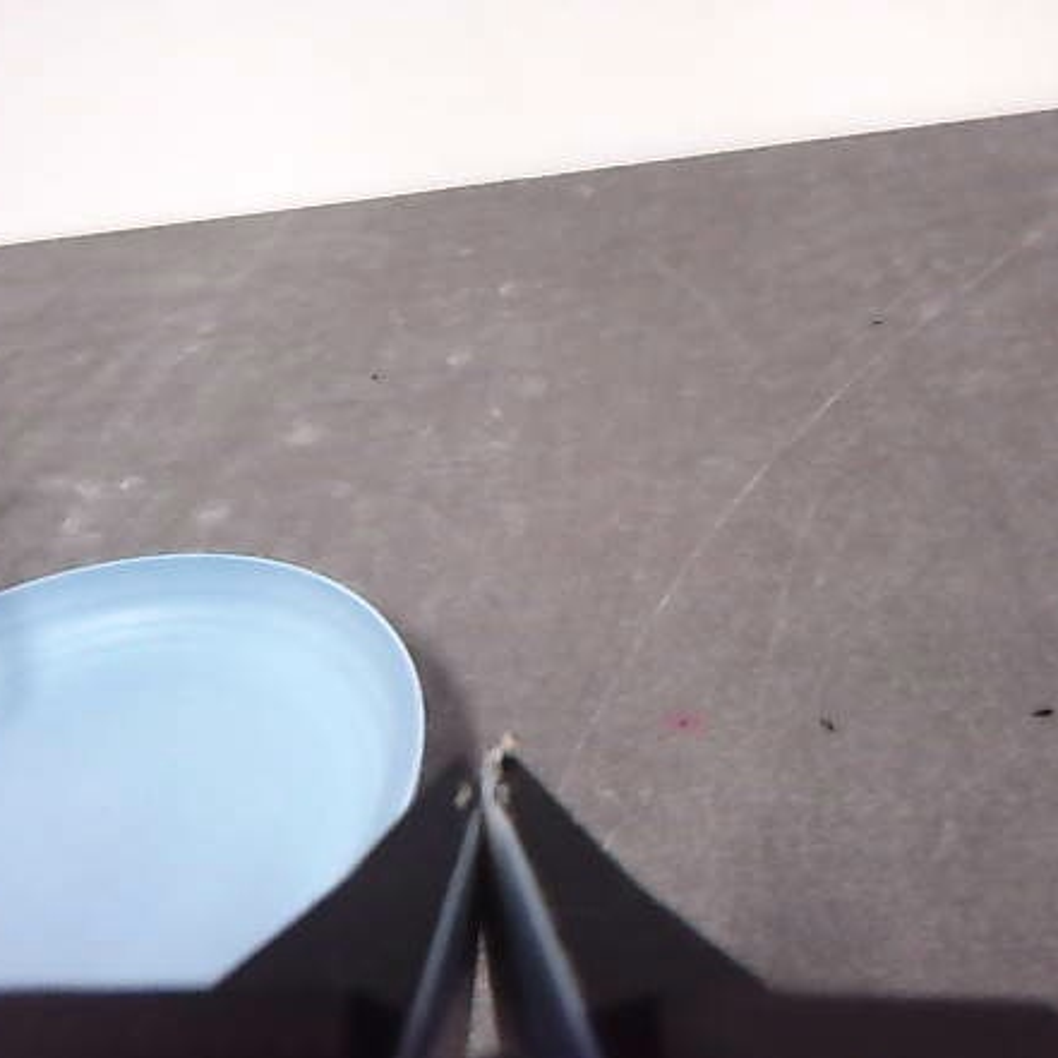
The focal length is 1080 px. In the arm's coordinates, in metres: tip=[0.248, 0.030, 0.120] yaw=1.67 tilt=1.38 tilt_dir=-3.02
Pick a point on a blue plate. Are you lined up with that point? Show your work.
Blue plate: pixel (61, 792)
Spot straight below the gripper: below the image
Gap right in the image ≈ -0.135 m
Gap up in the image ≈ 0.129 m
Image right, in the arm's axes = (cos(yaw), sin(yaw)) = (cos(1.67), sin(1.67)) = (-0.099, 0.995)
Image up, in the arm's axes = (-sin(yaw), cos(yaw)) = (-0.995, -0.099)
Move = gap right · image right + gap up · image up = -0.135 · (-0.099, 0.995) + 0.129 · (-0.995, -0.099) = (-0.115, -0.147) m
Target = tip + move = (0.248, 0.030) + (-0.115, -0.147) = (0.133, -0.117) m
Length of the move = √((-0.115)² + (-0.147)²) = 0.187 m
Lined up (within 0.02 m)? 0.187 ≥ 0.02, so no
